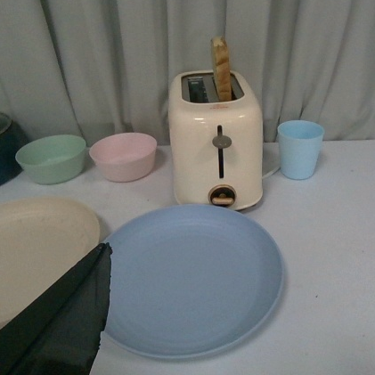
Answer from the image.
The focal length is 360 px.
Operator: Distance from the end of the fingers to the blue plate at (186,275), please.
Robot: 347 millimeters
